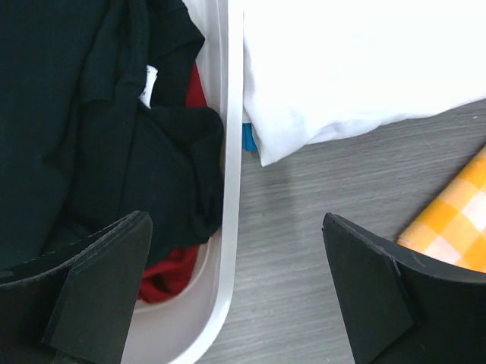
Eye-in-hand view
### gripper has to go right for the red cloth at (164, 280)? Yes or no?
no

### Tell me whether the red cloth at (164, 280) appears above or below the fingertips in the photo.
The red cloth at (164, 280) appears below the fingertips in the photo.

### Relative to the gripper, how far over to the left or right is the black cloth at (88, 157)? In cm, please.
Approximately 9.6 centimetres to the left.

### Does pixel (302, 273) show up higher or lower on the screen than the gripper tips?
Pixel (302, 273) is lower in the picture.

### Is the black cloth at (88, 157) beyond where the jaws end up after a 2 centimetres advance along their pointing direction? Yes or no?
yes

